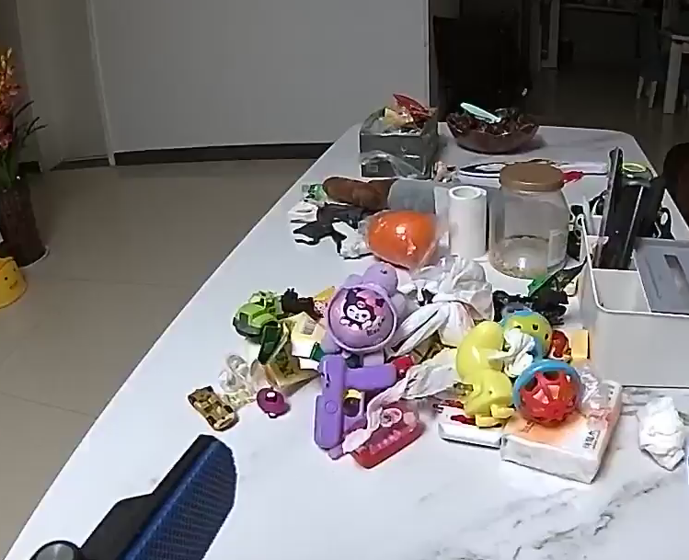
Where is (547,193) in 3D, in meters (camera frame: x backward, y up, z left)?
(-0.755, 0.124, -0.284)

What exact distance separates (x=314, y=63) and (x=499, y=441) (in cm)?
320.1

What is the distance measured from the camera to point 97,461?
56.4 cm

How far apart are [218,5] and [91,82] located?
119.5 centimetres

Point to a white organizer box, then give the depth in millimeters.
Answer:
[660,333], 520 millimeters

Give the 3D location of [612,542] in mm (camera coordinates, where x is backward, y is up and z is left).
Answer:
(-407, -230, -220)

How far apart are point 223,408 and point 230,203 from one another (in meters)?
2.598

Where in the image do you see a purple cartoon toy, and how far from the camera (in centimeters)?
(357, 328), 57.8 centimeters

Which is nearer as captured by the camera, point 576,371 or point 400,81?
point 576,371

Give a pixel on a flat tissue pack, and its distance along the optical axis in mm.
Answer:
(564, 439), 474 mm

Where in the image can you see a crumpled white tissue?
[662,429]

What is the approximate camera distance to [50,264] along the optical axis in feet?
8.884

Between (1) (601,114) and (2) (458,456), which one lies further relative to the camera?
(1) (601,114)

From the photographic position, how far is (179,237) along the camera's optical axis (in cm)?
277.3

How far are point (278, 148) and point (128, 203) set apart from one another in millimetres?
1048

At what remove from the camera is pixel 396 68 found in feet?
10.585

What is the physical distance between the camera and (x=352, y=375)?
0.567 m

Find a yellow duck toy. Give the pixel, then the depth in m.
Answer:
[486, 370], 0.524 m

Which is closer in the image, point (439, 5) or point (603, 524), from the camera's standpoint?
point (603, 524)

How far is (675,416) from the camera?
1.549 feet

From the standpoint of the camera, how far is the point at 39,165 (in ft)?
13.640

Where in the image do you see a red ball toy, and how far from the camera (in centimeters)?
(547, 393), 47.5 centimeters

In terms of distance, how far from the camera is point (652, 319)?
51.6 cm
